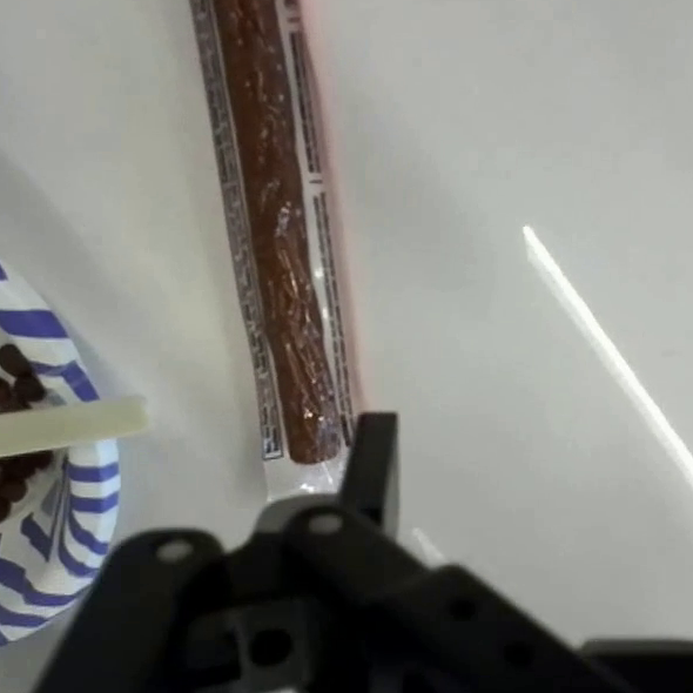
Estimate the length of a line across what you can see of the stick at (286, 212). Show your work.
Physical size ≈ 2.8 cm
Edges: (226, 222), (332, 205)
Size in the image = √((332 − 226)² + (222 − 205)²) = 107 px
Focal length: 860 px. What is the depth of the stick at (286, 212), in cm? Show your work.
Distance = focal length × physical size ÷ size in the image = 860 × 2.8 ÷ 107 = 22.5 cm
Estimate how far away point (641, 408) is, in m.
0.251
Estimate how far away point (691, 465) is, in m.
0.258
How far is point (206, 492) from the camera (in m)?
0.271
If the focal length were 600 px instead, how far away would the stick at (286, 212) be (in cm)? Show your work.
Distance = focal length × physical size ÷ size in the image = 600 × 2.8 ÷ 107 = 15.7 cm
